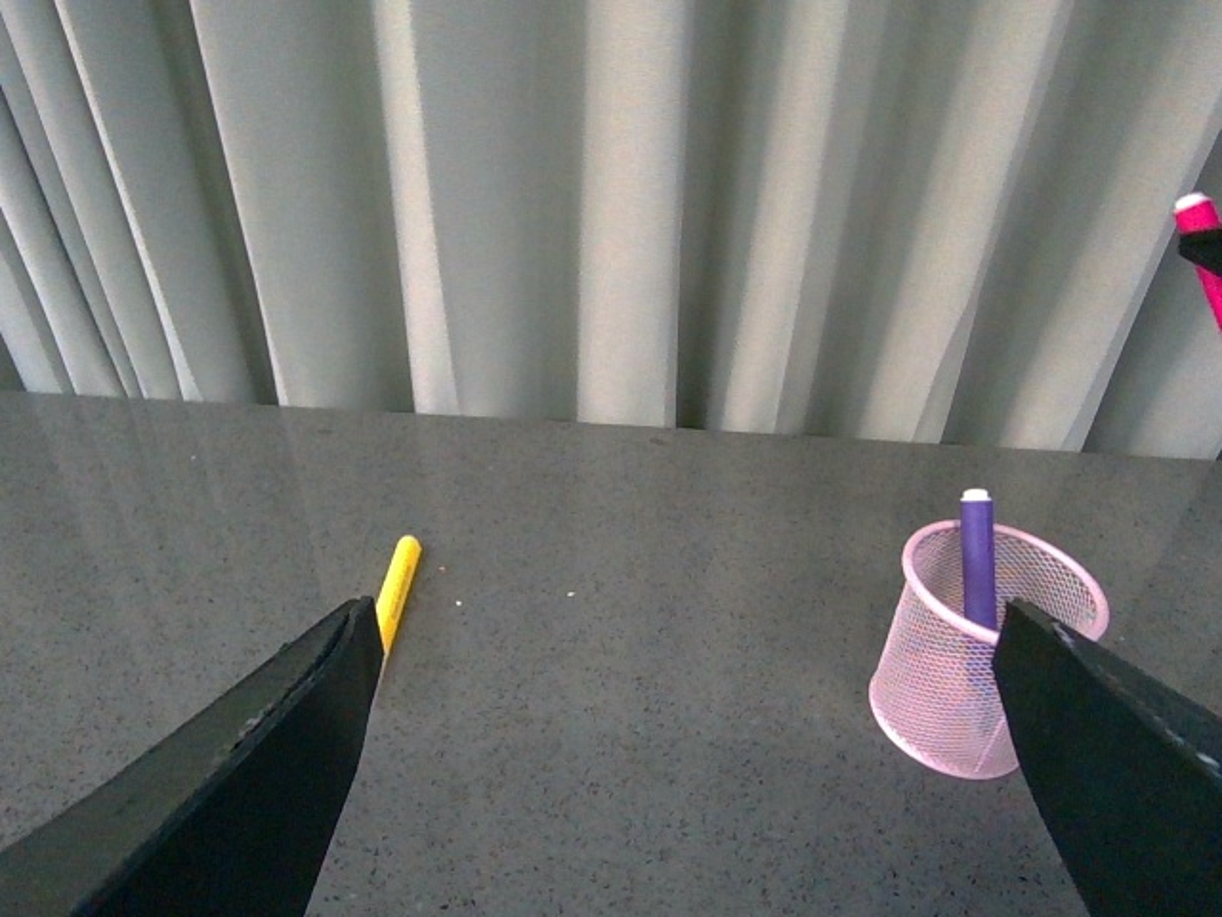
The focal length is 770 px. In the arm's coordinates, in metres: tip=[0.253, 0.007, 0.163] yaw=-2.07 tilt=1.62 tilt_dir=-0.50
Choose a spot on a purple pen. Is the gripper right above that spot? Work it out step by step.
Purple pen: pixel (978, 505)
Going straight down, the gripper lands: below the picture
Offset right in the picture ≈ 0.173 m
Offset up in the picture ≈ 0.236 m
Picture right, in the arm's axes = (cos(yaw), sin(yaw)) = (cos(-2.07), sin(-2.07)) = (-0.479, -0.878)
Picture up, in the arm's axes = (-sin(yaw), cos(yaw)) = (0.878, -0.479)
Move = offset right × picture right + offset up × picture up = 0.173 × (-0.479, -0.878) + 0.236 × (0.878, -0.479) = (0.124, -0.265) m
Target = tip + move = (0.253, 0.007) + (0.124, -0.265) = (0.377, -0.258) m
Distance to move = √(0.124² + (-0.265)²) = 0.293 m
Lined up (within 0.02 m)? 0.293 ≥ 0.02, so no
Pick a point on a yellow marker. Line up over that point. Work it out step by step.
Yellow marker: pixel (396, 583)
Going straight down, the gripper lands: below the picture
Offset right in the picture ≈ -0.130 m
Offset up in the picture ≈ 0.298 m
Picture right, in the arm's axes = (cos(yaw), sin(yaw)) = (cos(-2.07), sin(-2.07)) = (-0.479, -0.878)
Picture up, in the arm's axes = (-sin(yaw), cos(yaw)) = (0.878, -0.479)
Move = offset right × picture right + offset up × picture up = -0.130 × (-0.479, -0.878) + 0.298 × (0.878, -0.479) = (0.324, -0.029) m
Target = tip + move = (0.253, 0.007) + (0.324, -0.029) = (0.577, -0.022) m
Distance to move = √(0.324² + (-0.029)²) = 0.325 m
Lined up before the move (within 0.02 m)? 0.325 ≥ 0.02, so no
